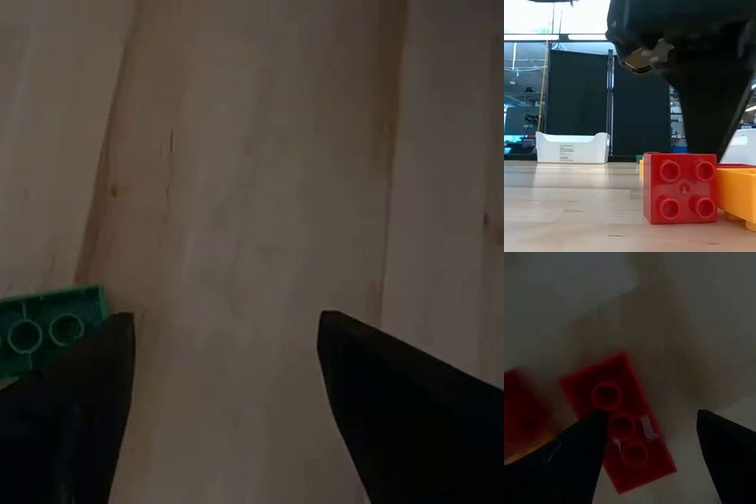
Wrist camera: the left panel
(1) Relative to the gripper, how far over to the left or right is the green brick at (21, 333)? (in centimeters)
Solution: About 7.5 centimeters to the left.
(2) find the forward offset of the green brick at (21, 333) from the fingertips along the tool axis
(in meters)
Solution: The green brick at (21, 333) is 0.057 meters ahead.
